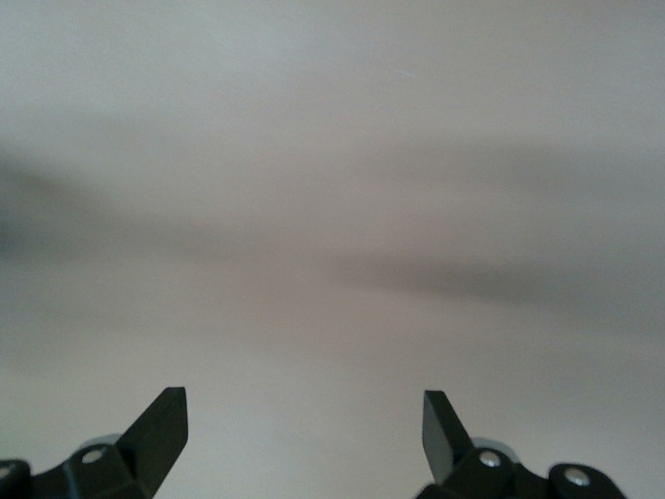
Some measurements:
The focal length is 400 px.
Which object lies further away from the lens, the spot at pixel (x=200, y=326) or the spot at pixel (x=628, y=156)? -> The farther one is the spot at pixel (x=200, y=326).
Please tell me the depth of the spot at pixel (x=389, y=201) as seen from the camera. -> About 0.35 m.
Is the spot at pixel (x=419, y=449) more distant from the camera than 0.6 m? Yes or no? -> No
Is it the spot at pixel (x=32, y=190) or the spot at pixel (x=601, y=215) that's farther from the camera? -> The spot at pixel (x=32, y=190) is the more distant one.
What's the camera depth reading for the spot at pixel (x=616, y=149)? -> It's about 0.31 m away.
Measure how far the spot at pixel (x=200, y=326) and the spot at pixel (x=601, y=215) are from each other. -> 0.39 m or so.
